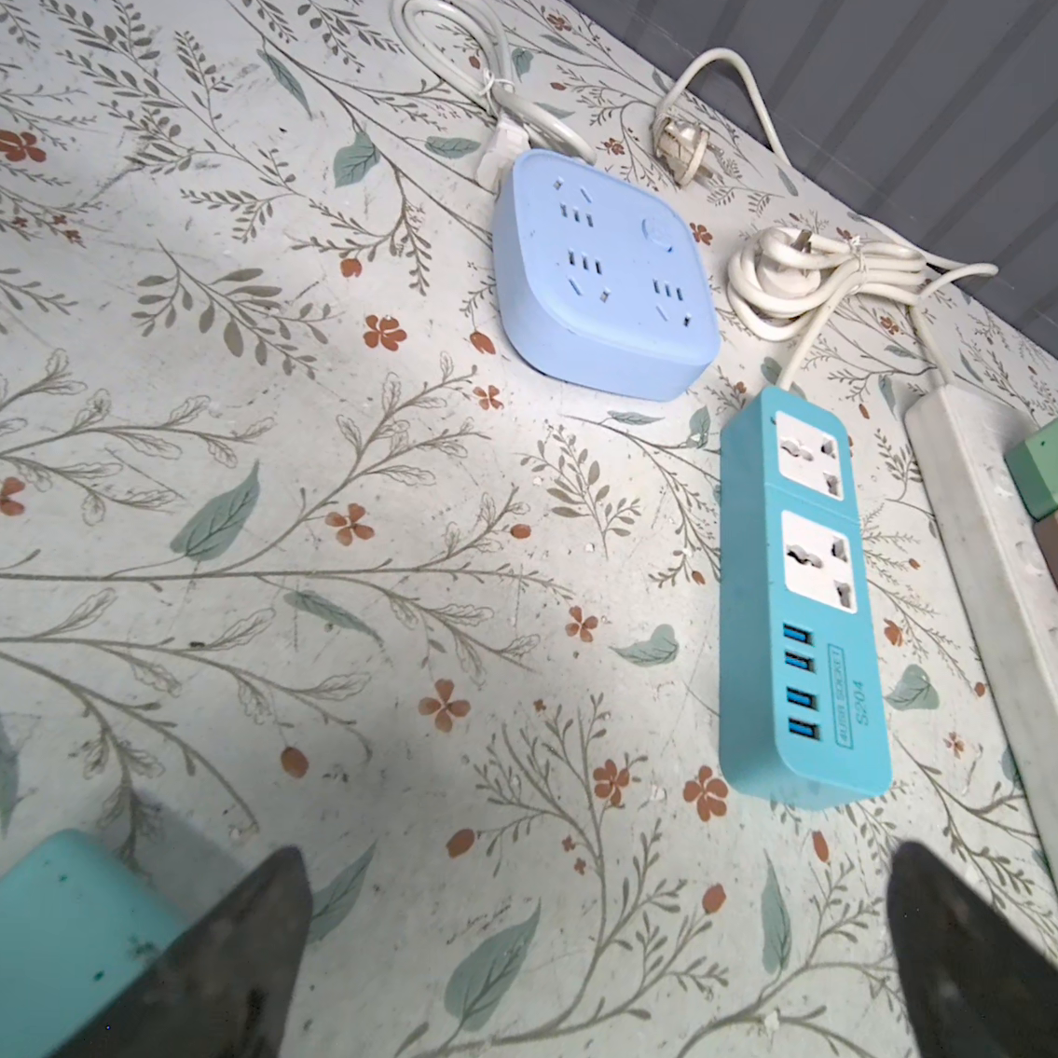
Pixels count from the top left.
Query: Determine whether the pale blue square socket block near <606, 303> is wider than 5.4 centimetres. True or false?
Result: True
Query: distance from the pale blue square socket block near <606, 303> to the teal power strip near <804, 730>? Measure in centimetres. Use a full sentence.
Result: The segment joining the pale blue square socket block near <606, 303> and the teal power strip near <804, 730> has a length of 16.7 centimetres.
